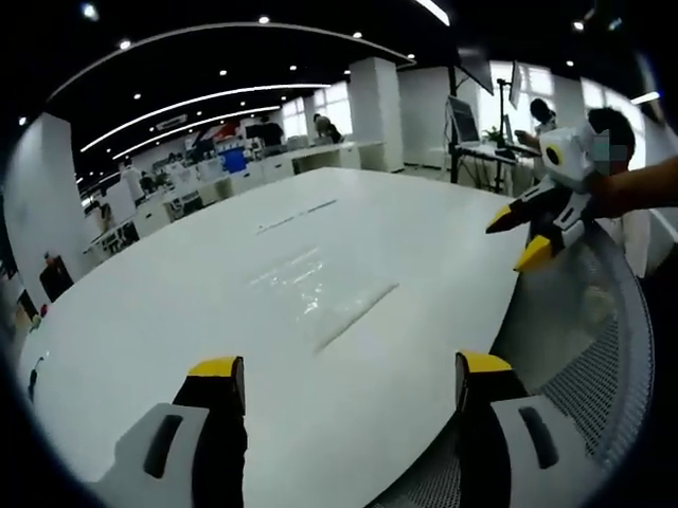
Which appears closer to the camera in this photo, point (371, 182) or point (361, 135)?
point (371, 182)

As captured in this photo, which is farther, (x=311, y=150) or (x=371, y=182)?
(x=311, y=150)

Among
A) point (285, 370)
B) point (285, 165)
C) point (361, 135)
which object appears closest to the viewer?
point (285, 370)

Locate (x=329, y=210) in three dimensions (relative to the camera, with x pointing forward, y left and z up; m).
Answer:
(0.658, 0.047, 0.135)

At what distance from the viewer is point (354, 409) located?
0.617 ft

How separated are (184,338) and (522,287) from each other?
0.562 m

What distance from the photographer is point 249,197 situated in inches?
40.24

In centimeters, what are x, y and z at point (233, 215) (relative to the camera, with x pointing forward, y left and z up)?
(81.4, 45.1, 16.2)

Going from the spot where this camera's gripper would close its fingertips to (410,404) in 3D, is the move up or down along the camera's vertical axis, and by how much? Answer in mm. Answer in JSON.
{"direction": "down", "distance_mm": 99}

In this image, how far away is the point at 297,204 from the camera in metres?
0.755

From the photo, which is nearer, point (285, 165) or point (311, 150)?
point (285, 165)

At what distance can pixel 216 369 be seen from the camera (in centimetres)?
8.1

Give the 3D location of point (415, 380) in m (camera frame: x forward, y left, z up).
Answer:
(0.204, -0.074, -0.133)

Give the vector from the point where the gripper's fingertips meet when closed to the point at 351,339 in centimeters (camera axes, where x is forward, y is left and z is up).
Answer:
(14.4, -0.9, -5.4)

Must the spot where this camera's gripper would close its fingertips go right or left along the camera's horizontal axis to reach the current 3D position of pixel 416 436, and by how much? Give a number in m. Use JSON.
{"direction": "right", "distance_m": 0.069}

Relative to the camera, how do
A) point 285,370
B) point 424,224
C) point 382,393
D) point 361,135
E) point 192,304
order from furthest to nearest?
point 361,135 > point 424,224 > point 192,304 > point 285,370 > point 382,393

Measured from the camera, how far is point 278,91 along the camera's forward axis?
5298 millimetres

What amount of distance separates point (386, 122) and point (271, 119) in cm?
427.8

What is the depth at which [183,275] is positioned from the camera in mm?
469

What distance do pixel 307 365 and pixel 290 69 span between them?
620.8 cm

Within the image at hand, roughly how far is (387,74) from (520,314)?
5425mm

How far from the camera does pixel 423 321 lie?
272mm

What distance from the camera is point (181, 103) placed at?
3.180 meters

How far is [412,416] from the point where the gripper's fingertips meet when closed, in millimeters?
134

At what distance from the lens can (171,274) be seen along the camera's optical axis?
0.490 meters

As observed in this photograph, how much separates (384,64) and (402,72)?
2.030 feet

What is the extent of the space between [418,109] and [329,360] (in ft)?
18.220
